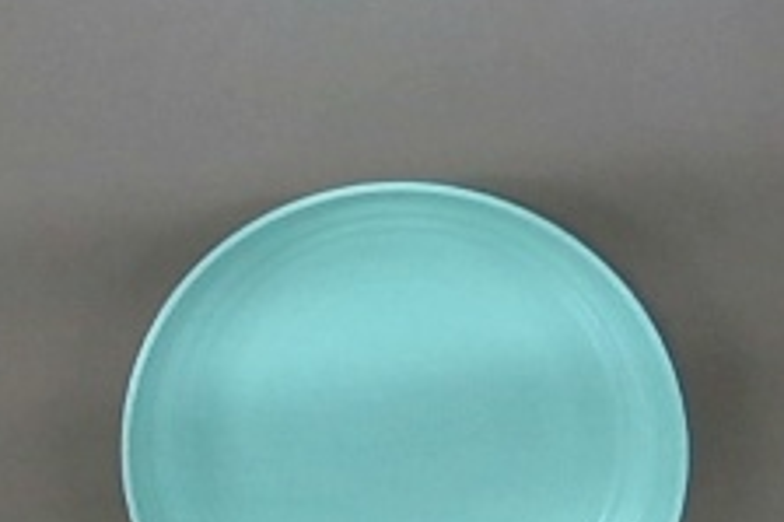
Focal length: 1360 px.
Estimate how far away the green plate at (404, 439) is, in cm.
47.4
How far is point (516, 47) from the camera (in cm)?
47.7
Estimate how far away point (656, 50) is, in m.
0.48
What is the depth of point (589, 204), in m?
0.48
